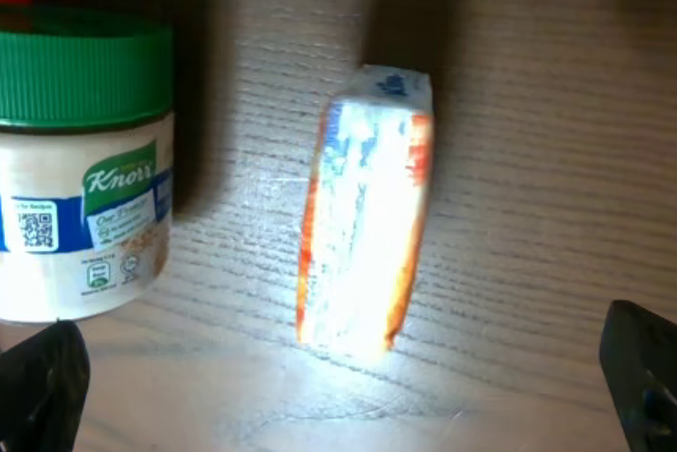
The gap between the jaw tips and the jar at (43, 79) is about 9 cm.
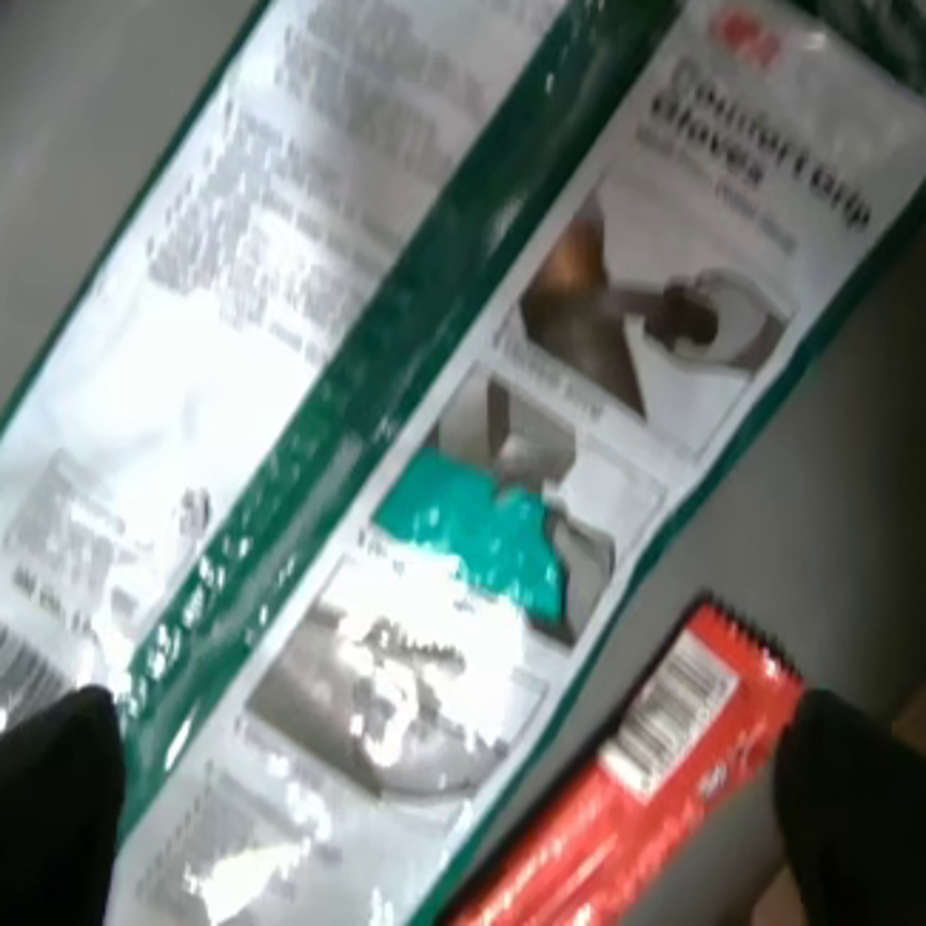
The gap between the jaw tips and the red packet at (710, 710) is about 12 cm.
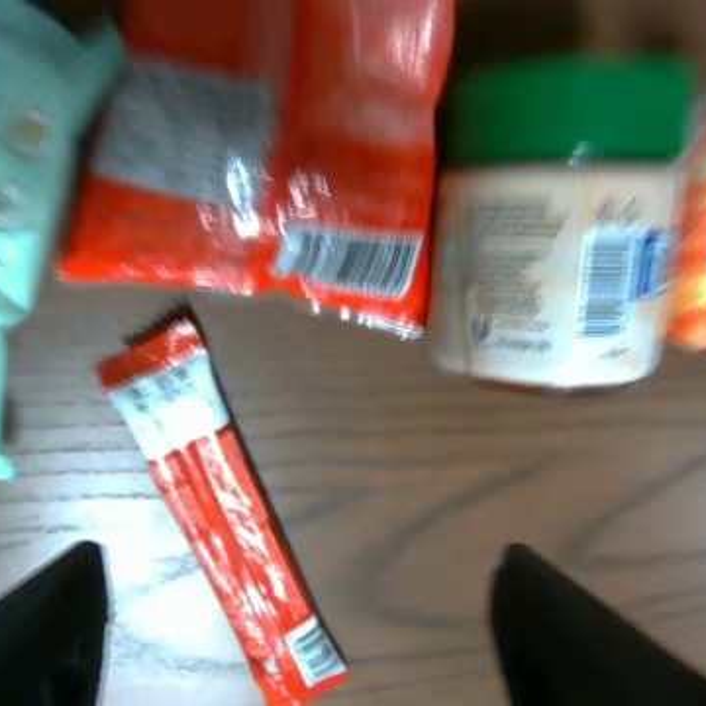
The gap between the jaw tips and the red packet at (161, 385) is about 11 cm.
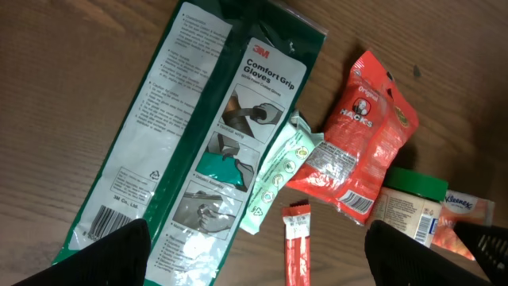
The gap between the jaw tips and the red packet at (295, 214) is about 20 cm.
